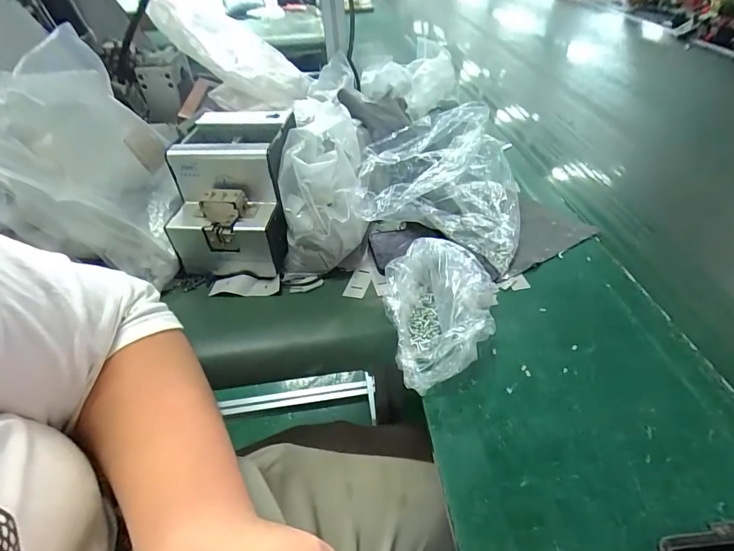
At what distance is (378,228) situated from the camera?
0.566m

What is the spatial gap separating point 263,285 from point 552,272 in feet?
1.185

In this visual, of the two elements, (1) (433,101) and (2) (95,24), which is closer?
(2) (95,24)

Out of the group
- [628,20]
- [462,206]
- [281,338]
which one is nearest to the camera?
[281,338]

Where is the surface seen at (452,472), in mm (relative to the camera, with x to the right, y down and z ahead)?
(71, 163, 338)

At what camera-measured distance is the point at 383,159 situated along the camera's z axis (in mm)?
518

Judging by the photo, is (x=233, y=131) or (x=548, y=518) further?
(x=233, y=131)

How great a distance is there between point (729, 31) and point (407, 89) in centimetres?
107.3

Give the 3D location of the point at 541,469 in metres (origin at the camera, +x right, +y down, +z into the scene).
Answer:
(0.144, 0.160, 0.336)

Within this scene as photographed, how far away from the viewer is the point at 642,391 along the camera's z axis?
38.2 centimetres

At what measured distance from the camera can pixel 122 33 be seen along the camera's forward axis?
58.0 centimetres

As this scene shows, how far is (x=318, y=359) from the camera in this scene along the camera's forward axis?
1.446 ft

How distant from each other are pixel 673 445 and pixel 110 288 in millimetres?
474

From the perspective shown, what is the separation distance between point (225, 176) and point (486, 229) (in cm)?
33.2

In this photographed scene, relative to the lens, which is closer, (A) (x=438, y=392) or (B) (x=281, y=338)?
(A) (x=438, y=392)

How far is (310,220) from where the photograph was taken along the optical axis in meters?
0.479

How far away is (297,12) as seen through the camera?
1.966 meters

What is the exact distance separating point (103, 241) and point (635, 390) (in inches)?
23.25

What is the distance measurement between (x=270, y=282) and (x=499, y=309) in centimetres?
27.7

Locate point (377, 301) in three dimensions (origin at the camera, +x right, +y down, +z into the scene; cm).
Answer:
(1.2, 2.9, 47.0)

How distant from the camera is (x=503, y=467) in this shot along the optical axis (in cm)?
33.9

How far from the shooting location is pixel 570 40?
1951mm

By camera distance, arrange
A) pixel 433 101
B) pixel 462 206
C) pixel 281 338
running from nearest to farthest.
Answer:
pixel 281 338 → pixel 462 206 → pixel 433 101
